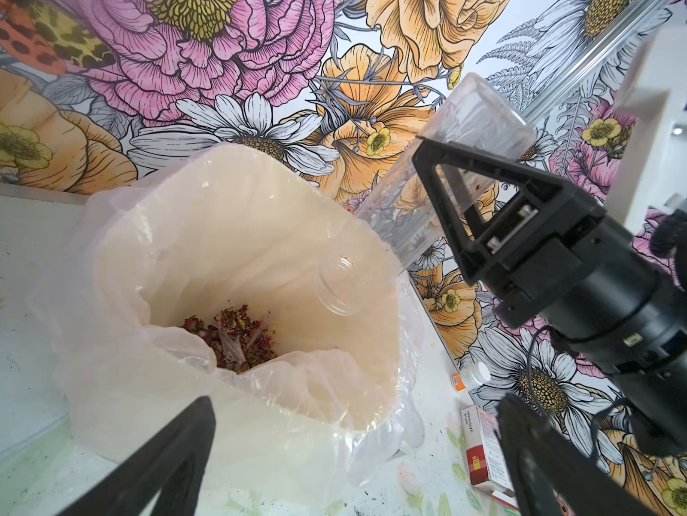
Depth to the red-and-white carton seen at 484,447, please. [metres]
0.567 metres
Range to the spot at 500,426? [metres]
0.086 metres
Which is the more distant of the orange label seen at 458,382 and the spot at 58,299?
the orange label seen at 458,382
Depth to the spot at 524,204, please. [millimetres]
139 millimetres
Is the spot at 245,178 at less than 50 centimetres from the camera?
yep
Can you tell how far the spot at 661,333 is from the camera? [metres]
0.132 metres
